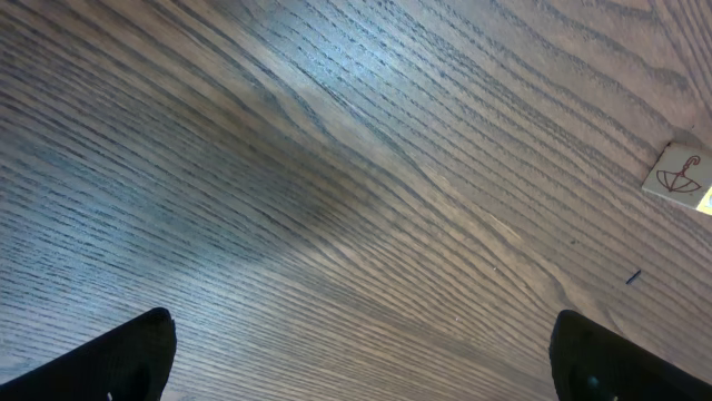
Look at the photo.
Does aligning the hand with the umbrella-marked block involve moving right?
Yes
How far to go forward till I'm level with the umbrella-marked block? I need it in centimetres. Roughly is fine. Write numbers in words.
Eleven centimetres
